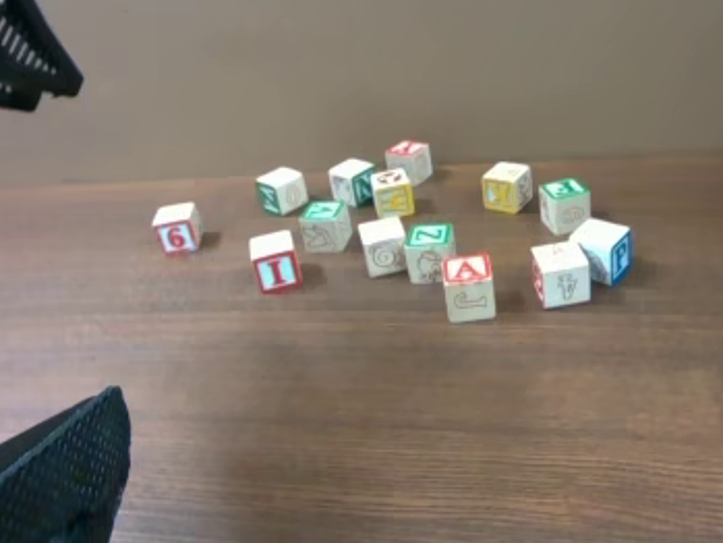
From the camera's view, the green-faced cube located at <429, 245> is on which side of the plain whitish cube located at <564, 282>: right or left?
left

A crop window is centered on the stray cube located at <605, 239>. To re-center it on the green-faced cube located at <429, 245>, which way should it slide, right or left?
left

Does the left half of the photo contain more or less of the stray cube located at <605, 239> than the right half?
less

